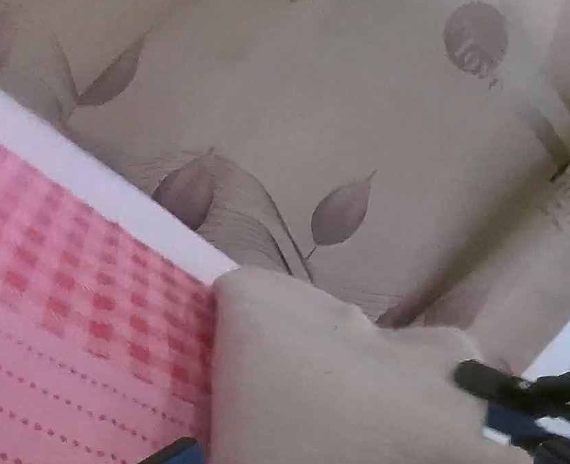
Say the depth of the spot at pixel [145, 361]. 24.7 cm
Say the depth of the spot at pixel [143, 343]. 25.9 cm
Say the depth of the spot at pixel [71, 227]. 30.8 cm
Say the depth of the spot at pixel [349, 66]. 46.2 cm
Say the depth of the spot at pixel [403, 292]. 57.1 cm
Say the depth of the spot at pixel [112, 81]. 40.6 cm
